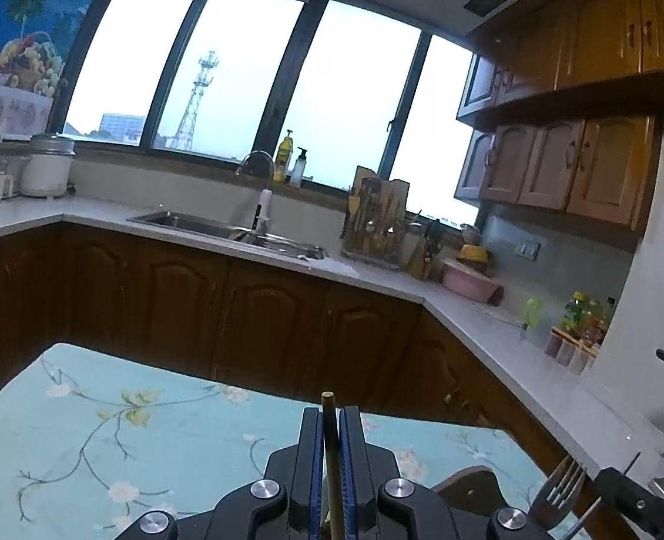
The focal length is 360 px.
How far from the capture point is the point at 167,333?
48.17 inches

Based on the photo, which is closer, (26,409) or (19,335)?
(26,409)

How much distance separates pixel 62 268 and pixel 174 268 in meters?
0.486

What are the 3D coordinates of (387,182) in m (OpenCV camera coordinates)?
(0.251, -0.402, 1.615)

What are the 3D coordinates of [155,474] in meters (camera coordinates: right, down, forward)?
(-0.171, 0.189, 0.276)

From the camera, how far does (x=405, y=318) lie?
1.330 metres

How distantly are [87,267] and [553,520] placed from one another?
1.444 metres

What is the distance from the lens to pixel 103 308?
116.8cm

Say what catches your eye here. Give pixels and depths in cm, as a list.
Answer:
- fork (556, 490): 16.3 cm

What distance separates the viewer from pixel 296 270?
1.243 m

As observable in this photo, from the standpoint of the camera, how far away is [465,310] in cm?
131.8

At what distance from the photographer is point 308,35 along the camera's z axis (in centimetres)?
173.4

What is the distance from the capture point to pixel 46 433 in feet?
0.845

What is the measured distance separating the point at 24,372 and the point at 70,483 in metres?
0.199

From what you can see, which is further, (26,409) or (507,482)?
(507,482)

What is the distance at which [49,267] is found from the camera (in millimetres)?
1060

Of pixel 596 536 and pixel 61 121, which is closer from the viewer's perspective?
pixel 596 536

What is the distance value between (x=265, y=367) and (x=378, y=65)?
1.707 metres
